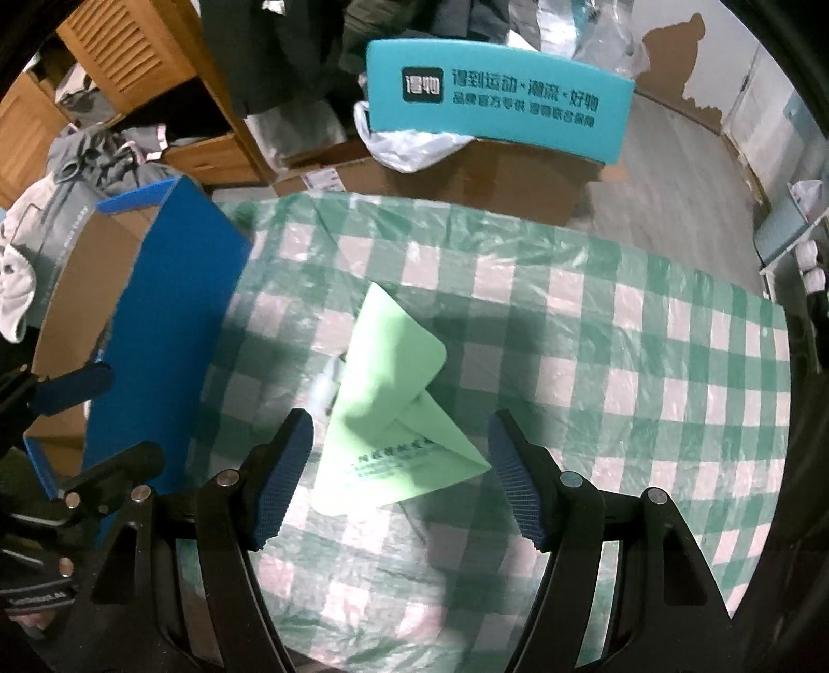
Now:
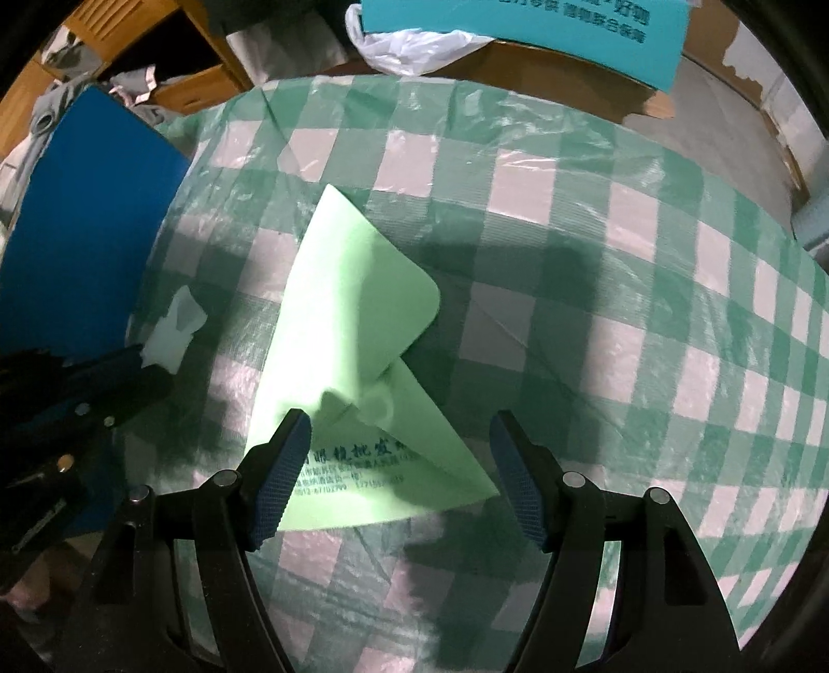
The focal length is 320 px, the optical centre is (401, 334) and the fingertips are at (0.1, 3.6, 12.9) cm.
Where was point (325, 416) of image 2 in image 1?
[379, 428]
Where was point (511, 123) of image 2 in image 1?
[486, 236]
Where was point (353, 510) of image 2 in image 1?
[398, 490]
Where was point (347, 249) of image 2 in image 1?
[388, 324]
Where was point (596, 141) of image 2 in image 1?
[540, 243]
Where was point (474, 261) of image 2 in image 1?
[465, 329]
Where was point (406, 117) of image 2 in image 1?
[419, 233]
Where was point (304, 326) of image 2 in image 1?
[362, 373]
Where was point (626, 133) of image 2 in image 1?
[562, 232]
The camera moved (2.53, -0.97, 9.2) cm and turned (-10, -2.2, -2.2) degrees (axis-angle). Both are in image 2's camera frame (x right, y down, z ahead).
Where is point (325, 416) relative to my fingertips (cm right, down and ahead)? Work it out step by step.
In image 1: (379, 428)
Lens distortion: small
Corrected for the turn = (379, 428) rotated by (10, 2.2, 2.2) degrees = (389, 369)
Shift in x = 389 − 325 = 64 px
Pixels from centre = 389 − 401 = -12 px
Depth = (focal length × move right − pixels from centre × move ahead) / shift = (320 × 2.53 − (-12) × 9.2) / 64 = (809.6 − (-110.4)) / 64 = 920 / 64 = 14.4 cm
Right of the camera = (x − centre x) × depth / focal length = (325 − 401) × 14.4 / 320 = -3.4 cm
Down from the camera = (y − centre y) × depth / focal length = (416 − 334) × 14.4 / 320 = 3.7 cm
From the fingertips = (right, down, depth) − fingertips = (-3.4, 3.7, 14.4) − (0.1, 3.6, 12.9) = (-3.5, 0.1, 1.5) cm
Between the fingers? maybe
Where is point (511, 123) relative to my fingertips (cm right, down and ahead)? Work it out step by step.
In image 1: (486, 236)
Lens distortion: too large to triangulate
Estimated depth ≈ 12.8 cm
Right of the camera ≈ 5.5 cm
Down from the camera ≈ -10.6 cm
From the fingertips = (right, down, depth) − fingertips = (5.5, -10.6, 12.8) − (0.1, 3.6, 12.9) = (5.4, -14.2, -0.1) cm
Between the fingers? no
